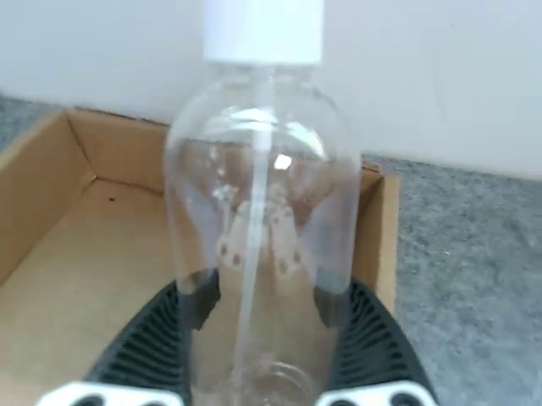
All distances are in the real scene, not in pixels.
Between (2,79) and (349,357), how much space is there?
28.4 cm

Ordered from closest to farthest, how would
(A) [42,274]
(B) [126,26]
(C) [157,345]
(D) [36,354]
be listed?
(C) [157,345], (D) [36,354], (A) [42,274], (B) [126,26]

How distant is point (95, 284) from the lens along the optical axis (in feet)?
0.540

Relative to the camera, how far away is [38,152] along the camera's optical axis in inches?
6.81

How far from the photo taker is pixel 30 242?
17.6cm

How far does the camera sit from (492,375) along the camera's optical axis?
0.480 ft

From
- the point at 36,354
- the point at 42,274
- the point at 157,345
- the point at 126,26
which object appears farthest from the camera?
the point at 126,26

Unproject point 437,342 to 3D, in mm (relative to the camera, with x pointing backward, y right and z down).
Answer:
(-153, 63, 56)

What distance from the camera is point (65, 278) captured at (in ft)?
0.545

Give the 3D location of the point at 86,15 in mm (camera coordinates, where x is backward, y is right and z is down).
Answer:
(-205, -104, -101)

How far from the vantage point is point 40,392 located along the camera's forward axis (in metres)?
0.137

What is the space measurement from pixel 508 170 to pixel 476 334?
11.2 centimetres

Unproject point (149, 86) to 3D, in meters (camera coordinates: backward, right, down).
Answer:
(-0.232, -0.080, -0.071)

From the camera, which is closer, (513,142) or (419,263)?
(419,263)

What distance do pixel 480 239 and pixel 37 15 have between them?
0.864ft

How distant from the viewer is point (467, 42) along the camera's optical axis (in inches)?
6.87

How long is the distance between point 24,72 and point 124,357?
0.781 ft

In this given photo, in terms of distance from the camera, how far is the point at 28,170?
0.170 meters

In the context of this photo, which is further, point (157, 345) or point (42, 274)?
point (42, 274)

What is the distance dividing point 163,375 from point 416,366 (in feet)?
0.181

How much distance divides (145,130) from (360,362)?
134 millimetres

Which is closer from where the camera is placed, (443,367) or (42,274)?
(443,367)

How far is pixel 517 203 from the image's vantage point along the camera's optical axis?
203 mm
